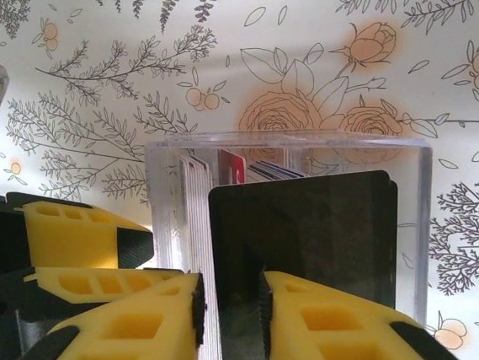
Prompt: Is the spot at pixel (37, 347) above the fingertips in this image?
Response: no

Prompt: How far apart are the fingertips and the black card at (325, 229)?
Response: 0.033 m

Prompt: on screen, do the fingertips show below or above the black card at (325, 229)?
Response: below

